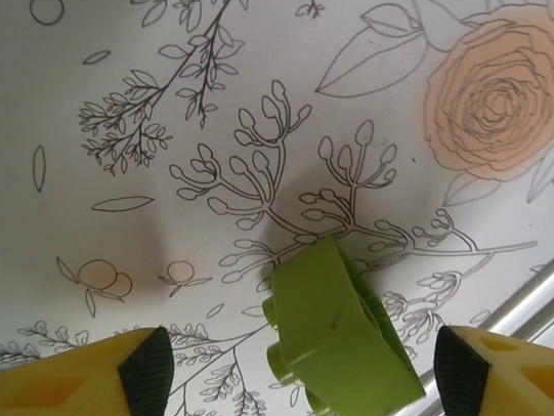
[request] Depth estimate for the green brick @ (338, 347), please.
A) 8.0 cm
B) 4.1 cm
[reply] A
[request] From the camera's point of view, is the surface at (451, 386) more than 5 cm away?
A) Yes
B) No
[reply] A
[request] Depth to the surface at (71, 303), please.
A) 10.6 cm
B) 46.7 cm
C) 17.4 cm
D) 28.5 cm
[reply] A
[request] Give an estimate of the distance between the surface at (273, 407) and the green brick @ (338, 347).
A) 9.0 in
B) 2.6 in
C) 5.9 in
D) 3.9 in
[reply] B
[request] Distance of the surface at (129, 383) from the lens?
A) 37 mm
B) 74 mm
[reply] B
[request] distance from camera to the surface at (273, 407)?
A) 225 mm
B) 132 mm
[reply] B
